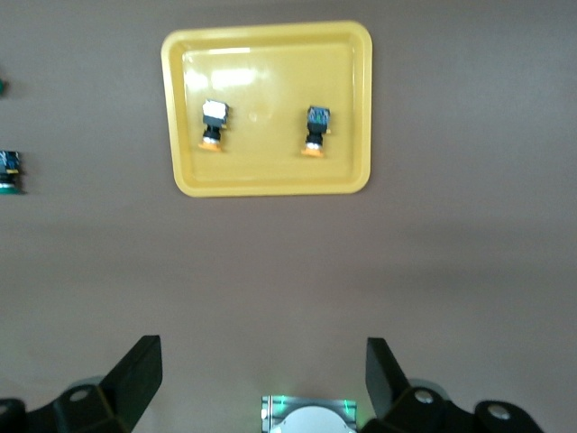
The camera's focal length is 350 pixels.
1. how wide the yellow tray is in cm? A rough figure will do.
Approx. 34 centimeters
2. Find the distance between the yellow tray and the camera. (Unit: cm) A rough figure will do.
Approx. 58 centimeters
